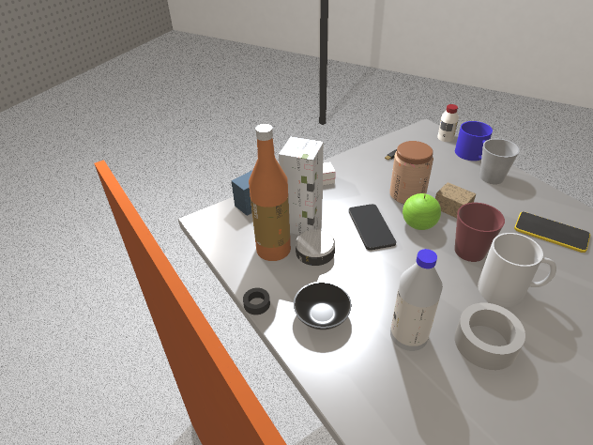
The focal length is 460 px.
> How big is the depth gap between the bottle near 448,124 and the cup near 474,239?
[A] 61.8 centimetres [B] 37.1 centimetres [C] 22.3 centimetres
B
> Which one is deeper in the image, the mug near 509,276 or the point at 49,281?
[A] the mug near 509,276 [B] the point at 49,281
B
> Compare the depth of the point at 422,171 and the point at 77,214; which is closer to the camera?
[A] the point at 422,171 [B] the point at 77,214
A
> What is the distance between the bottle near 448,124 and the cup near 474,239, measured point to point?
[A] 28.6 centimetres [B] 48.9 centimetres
B
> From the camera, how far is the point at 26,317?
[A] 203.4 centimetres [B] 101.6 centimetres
A
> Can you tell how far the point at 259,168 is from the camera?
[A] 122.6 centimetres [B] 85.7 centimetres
B
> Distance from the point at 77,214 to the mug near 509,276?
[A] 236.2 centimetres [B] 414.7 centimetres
A
